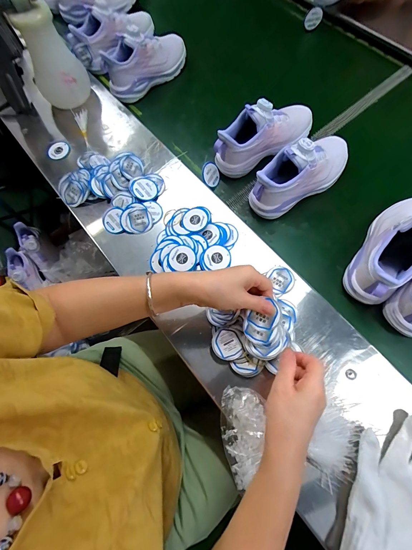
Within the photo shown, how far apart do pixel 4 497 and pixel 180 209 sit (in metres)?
0.432

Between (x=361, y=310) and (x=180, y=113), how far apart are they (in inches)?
22.54

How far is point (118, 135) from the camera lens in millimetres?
580

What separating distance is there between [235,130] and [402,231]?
338 millimetres

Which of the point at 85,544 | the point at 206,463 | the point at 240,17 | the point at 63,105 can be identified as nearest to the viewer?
the point at 85,544

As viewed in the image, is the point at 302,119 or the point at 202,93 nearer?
the point at 302,119

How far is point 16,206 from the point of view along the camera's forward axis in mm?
1253

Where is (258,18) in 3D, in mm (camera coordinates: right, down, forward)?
(134, -655, 697)

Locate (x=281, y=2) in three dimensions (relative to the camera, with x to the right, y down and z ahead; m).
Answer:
(0.190, -0.681, 0.682)

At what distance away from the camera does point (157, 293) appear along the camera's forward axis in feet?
1.151

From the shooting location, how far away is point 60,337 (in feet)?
1.159

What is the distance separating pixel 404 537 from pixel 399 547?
1.3cm

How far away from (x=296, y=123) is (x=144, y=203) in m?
0.335

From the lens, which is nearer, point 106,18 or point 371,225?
point 371,225

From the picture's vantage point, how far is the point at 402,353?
0.433 m

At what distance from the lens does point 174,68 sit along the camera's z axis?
2.099ft

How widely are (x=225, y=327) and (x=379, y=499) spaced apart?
283 mm

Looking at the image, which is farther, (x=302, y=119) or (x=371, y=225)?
(x=302, y=119)

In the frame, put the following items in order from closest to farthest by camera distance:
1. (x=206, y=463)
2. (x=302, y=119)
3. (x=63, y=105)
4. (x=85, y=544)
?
(x=85, y=544)
(x=206, y=463)
(x=302, y=119)
(x=63, y=105)

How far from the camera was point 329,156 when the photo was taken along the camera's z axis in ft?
1.650

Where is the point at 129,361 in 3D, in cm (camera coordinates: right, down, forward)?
(-14.8, 16.8, 52.7)

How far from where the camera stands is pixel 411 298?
0.396m

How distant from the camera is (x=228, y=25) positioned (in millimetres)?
706
